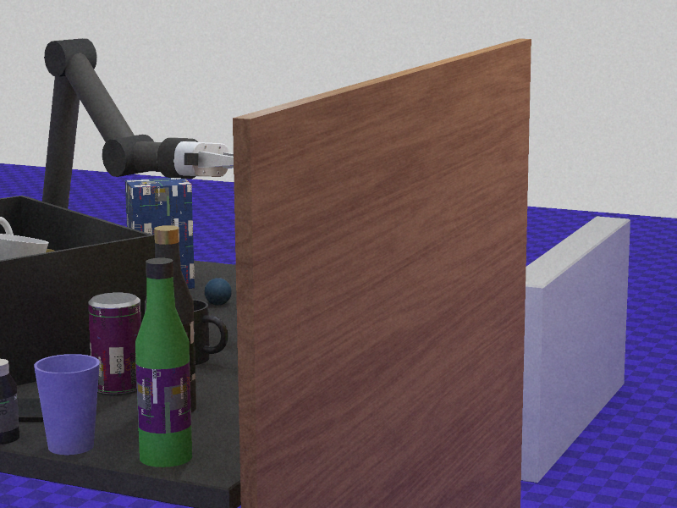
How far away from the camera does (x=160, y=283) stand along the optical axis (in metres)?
1.674

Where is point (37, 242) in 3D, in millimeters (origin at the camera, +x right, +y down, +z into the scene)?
(-413, -16, 2087)

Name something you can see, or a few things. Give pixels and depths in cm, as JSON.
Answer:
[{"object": "cup", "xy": [68, 401], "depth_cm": 172.4}, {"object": "can", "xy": [115, 340], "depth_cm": 193.0}]

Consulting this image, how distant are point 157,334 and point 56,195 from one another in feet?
2.698

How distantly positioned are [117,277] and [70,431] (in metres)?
0.369

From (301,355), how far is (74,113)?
866 millimetres

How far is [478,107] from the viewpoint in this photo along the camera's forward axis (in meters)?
2.150

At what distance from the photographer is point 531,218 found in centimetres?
630.8

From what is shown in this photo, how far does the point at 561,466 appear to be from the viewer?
11.729 ft

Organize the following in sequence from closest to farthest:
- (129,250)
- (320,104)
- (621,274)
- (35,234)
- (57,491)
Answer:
(320,104), (129,250), (35,234), (57,491), (621,274)

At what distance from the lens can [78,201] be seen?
22.024 ft

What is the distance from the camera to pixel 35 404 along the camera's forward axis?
1.896m

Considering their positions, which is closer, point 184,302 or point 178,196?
point 184,302

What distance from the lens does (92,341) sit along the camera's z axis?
194.4 cm

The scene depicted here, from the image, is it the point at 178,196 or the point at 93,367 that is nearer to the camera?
the point at 93,367

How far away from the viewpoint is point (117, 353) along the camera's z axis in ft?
6.346

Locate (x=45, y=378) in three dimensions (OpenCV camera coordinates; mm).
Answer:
(-332, 141, 1721)

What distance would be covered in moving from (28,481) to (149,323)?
194.0 centimetres
